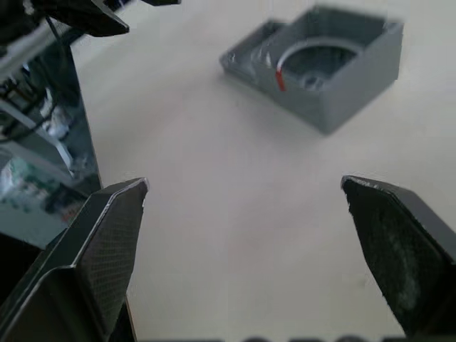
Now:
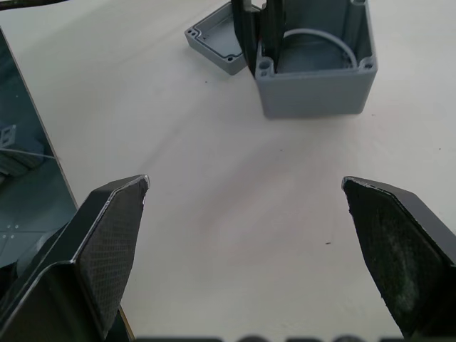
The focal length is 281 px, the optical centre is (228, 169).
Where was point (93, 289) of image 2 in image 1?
on the gripper
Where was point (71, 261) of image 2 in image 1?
on the gripper
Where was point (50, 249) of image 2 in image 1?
on the gripper
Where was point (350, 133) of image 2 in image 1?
[396, 139]
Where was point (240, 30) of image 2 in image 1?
moved
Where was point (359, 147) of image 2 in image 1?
[406, 155]
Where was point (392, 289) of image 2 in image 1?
on the gripper
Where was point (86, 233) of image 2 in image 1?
on the gripper
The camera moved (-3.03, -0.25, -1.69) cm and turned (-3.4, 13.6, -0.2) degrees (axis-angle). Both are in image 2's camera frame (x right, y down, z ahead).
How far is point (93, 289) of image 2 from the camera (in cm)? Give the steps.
Match in image 1: it moves with the camera, so can't triangulate
Depth by eye ≈ 6.2 cm
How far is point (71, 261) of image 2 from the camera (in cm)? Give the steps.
Match in image 1: it moves with the camera, so can't triangulate
Depth by eye ≈ 5.6 cm
